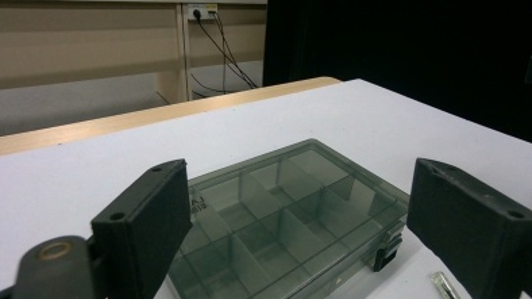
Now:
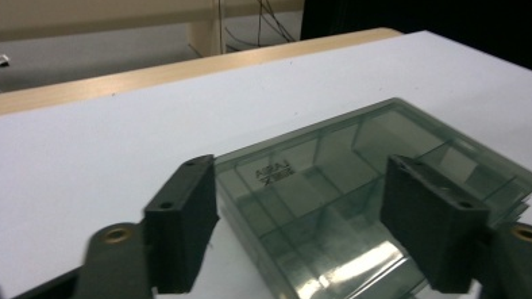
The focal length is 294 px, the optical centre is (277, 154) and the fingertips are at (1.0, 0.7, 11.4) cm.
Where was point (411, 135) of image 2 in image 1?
[323, 170]
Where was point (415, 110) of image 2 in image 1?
[328, 149]
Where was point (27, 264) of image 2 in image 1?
out of view
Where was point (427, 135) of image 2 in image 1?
[336, 169]
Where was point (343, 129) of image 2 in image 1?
[264, 167]
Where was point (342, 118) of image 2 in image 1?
[263, 157]
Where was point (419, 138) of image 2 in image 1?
[329, 172]
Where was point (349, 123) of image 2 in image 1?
[269, 162]
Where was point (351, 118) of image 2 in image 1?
[272, 157]
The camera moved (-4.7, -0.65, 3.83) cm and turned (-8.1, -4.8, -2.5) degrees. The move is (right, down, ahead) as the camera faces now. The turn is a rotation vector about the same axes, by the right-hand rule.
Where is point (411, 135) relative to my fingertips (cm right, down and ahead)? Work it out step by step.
In image 1: (323, 170)
Lens distortion: small
With the camera's turn undone = (323, 170) rotated by (8.1, 4.8, 2.5) degrees = (349, 131)
Shift in x = 349 − 411 = -62 px
Pixels from centre = 349 − 277 = 72 px
Depth = (focal length × move right − pixels from centre × move ahead) / shift = (294 × (-4.7) − 72 × 3.83) / (-62) = (-1381.8 − 275.76) / (-62) = -1657.56 / (-62) = 26.7 cm
Right of the camera = (x − centre x) × depth / focal length = (411 − 277) × 26.7 / 294 = 12.2 cm
Down from the camera = (y − centre y) × depth / focal length = (135 − 154) × 26.7 / 294 = -1.7 cm
Offset = (right, down, depth) − fingertips = (12.2, -1.7, 26.7) − (1.0, 0.7, 11.4) = (11.2, -2.4, 15.3) cm
Between the fingers? no
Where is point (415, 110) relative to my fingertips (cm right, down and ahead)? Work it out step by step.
In image 1: (328, 149)
Lens distortion: small
With the camera's turn undone = (328, 149) rotated by (8.1, 4.8, 2.5) degrees = (356, 109)
Shift in x = 356 − 415 = -59 px
Pixels from centre = 356 − 277 = 79 px
Depth = (focal length × move right − pixels from centre × move ahead) / shift = (294 × (-4.7) − 79 × 3.83) / (-59) = (-1381.8 − 302.57) / (-59) = -1684.37 / (-59) = 28.5 cm
Right of the camera = (x − centre x) × depth / focal length = (415 − 277) × 28.5 / 294 = 13.4 cm
Down from the camera = (y − centre y) × depth / focal length = (110 − 154) × 28.5 / 294 = -4.3 cm
Offset = (right, down, depth) − fingertips = (13.4, -4.3, 28.5) − (1.0, 0.7, 11.4) = (12.4, -5.0, 17.1) cm
Between the fingers? no
